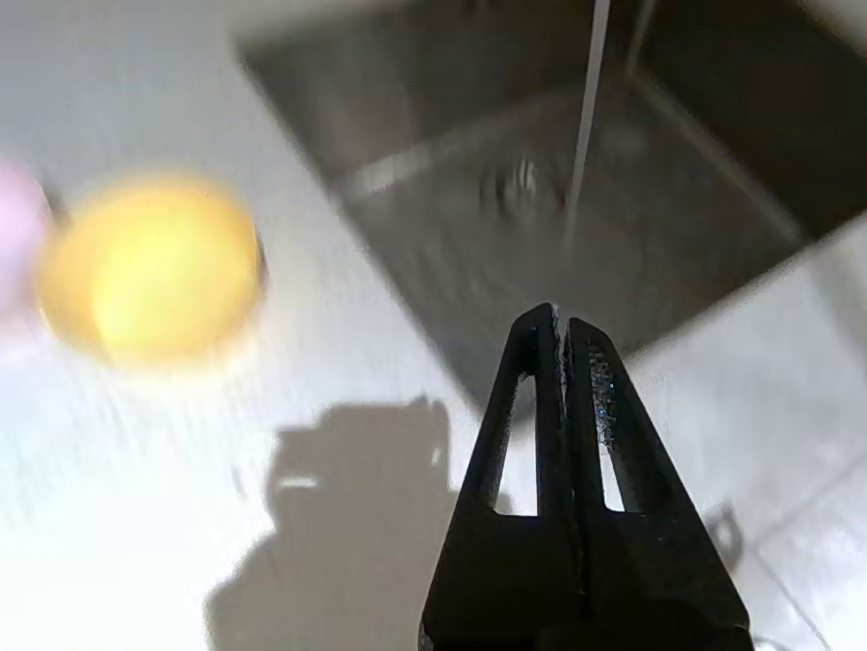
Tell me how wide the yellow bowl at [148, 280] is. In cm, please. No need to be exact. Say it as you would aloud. Thirteen centimetres
